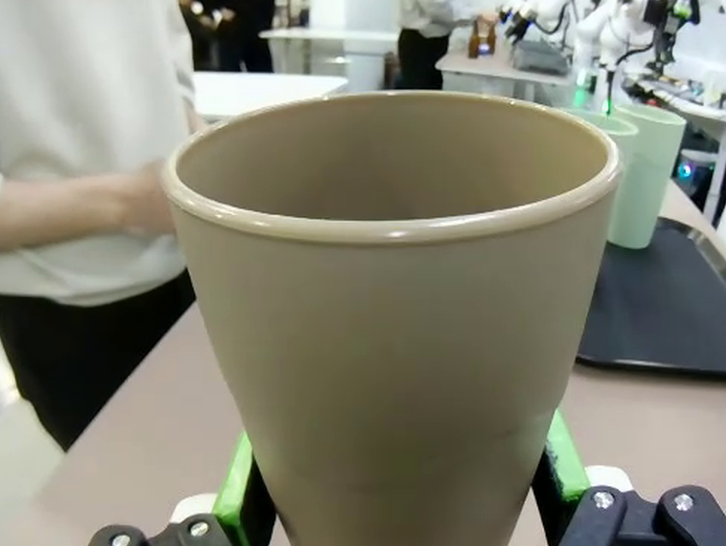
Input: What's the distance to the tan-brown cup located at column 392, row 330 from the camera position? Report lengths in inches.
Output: 2.7 in
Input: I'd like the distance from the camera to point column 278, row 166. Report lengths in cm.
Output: 11.7 cm
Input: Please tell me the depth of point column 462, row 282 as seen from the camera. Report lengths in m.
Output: 0.065 m
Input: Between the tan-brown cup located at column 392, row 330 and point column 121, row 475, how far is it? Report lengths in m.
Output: 0.298 m
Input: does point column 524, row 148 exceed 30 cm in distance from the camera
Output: no
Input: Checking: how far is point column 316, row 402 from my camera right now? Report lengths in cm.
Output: 7.7 cm
